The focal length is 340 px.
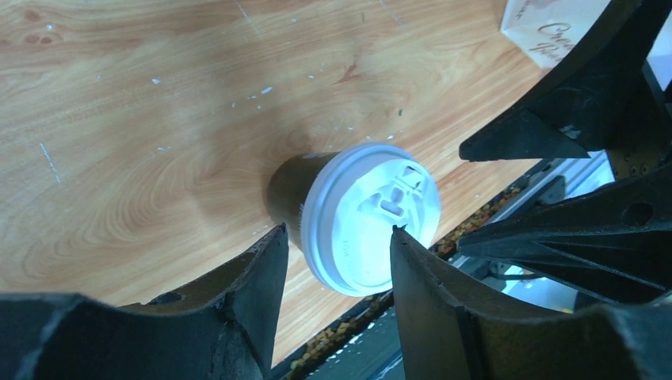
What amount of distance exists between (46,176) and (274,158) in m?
0.132

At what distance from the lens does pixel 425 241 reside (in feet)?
0.692

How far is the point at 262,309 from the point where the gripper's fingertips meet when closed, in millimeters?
59

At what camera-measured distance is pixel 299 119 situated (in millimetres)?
261

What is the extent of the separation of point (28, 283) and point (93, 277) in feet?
0.094

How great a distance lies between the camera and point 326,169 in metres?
0.173

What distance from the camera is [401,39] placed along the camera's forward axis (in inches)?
12.04

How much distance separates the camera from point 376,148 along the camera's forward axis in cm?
18.3

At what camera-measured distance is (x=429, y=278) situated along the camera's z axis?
9.0 cm

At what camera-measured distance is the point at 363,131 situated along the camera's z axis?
299mm

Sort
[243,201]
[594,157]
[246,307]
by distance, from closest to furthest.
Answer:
1. [246,307]
2. [243,201]
3. [594,157]

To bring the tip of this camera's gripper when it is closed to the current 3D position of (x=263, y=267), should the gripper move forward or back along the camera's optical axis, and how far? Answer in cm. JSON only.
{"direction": "back", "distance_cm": 5.1}

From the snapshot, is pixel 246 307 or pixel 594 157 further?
pixel 594 157

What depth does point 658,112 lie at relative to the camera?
14.5 cm

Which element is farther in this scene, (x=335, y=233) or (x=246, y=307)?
(x=335, y=233)

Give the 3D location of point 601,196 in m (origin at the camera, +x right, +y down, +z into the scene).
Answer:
(0.095, 0.001, 0.124)

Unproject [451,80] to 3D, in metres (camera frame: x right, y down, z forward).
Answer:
(0.113, -0.117, 0.353)

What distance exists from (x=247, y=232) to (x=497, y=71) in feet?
1.102

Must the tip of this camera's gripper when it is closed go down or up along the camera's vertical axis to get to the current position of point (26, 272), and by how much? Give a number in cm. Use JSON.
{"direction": "down", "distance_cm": 2.6}

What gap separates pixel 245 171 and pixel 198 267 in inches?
2.91

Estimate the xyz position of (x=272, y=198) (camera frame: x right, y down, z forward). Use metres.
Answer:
(-0.051, 0.004, 0.251)

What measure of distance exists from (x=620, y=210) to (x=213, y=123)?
218mm

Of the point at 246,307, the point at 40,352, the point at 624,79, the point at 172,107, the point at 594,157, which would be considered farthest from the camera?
the point at 594,157

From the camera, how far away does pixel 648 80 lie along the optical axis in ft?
0.493

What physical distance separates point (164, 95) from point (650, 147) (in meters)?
0.255

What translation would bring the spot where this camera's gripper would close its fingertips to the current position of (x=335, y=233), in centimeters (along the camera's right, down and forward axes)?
(-0.2, 0.2, 2.1)

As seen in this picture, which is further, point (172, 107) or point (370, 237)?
point (172, 107)
